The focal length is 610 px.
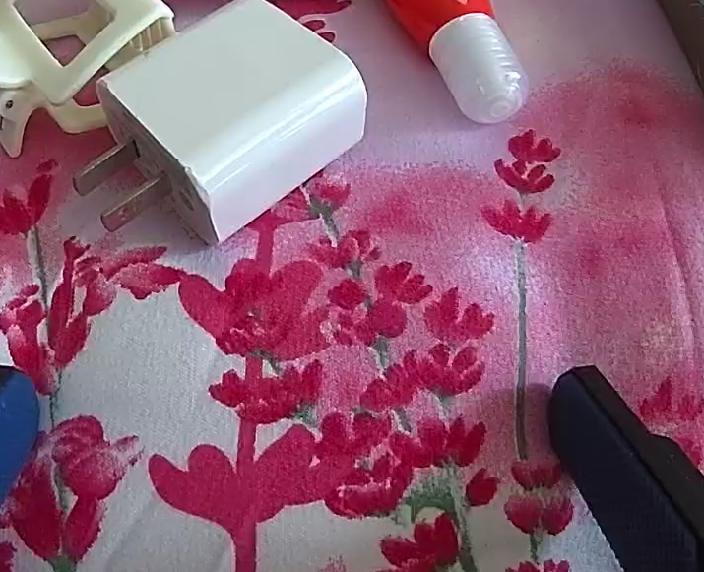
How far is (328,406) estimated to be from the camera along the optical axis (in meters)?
0.109

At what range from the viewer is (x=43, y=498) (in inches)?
3.77

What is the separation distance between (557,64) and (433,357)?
9.4cm

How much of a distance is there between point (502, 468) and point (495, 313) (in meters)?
0.031

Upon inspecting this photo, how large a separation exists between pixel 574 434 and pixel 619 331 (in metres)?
0.030

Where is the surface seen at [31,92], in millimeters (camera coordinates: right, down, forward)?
(-74, -43, 120)

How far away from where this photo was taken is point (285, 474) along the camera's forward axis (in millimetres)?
103

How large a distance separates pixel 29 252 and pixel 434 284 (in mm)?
87

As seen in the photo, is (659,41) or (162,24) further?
(659,41)

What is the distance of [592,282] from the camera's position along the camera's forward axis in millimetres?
124

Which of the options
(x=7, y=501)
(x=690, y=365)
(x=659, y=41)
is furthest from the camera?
(x=659, y=41)

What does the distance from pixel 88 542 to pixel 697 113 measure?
181mm

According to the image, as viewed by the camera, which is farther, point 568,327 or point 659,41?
point 659,41

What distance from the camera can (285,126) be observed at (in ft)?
0.365

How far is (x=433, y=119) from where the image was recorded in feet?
0.466

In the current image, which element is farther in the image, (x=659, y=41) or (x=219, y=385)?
(x=659, y=41)

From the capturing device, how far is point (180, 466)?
0.102 meters

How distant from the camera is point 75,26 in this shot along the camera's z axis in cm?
12.3

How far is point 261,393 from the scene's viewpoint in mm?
109

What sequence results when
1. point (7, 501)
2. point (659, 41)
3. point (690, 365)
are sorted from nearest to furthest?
point (7, 501) → point (690, 365) → point (659, 41)

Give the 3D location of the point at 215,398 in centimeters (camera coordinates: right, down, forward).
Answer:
(-2.5, 2.1, 10.8)

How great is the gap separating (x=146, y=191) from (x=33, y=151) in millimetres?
39

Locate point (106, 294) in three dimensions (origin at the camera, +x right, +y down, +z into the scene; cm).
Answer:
(-4.9, 0.3, 11.5)
